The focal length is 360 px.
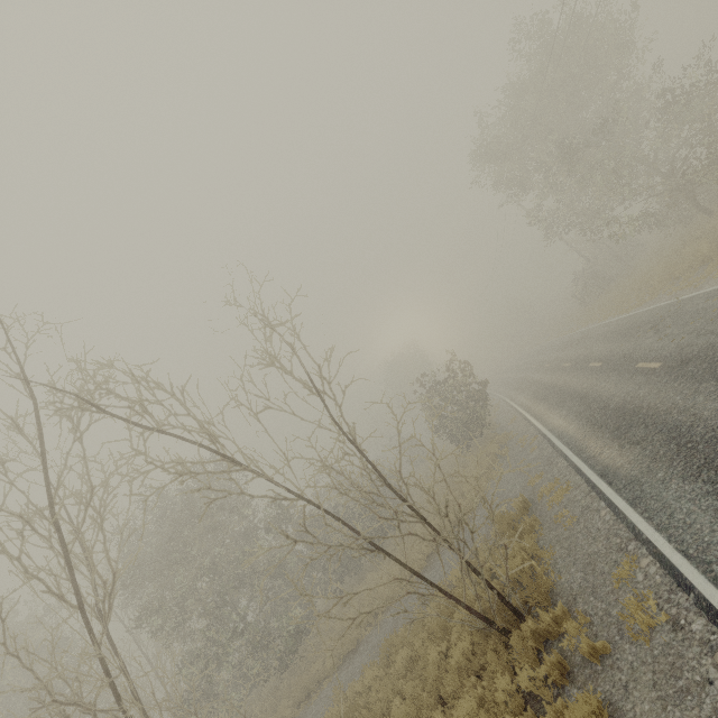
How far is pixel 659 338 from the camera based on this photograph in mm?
12250

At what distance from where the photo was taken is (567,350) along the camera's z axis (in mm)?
23891

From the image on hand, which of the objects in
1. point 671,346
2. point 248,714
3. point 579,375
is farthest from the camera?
point 248,714

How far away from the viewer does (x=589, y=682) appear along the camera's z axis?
201 inches

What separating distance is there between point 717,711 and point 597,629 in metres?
2.04

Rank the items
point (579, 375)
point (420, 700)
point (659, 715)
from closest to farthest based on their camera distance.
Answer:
point (659, 715), point (420, 700), point (579, 375)

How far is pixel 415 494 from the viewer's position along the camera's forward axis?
30.0 m

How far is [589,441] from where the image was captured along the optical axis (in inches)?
419

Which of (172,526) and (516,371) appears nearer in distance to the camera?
(172,526)

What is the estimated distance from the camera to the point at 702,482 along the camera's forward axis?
591 cm

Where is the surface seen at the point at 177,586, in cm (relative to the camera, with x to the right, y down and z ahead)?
(-859, 1077, 1702)

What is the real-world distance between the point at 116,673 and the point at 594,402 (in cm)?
2648

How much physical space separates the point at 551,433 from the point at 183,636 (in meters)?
18.6

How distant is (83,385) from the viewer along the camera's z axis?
23.0ft

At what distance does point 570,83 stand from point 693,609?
2337 centimetres

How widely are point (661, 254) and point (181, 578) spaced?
110 feet

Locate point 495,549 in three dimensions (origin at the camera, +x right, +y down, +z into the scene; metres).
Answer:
(3.99, 5.57, 10.52)

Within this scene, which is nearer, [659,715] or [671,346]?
[659,715]

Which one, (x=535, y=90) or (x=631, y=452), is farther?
(x=535, y=90)

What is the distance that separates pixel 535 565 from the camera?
771cm
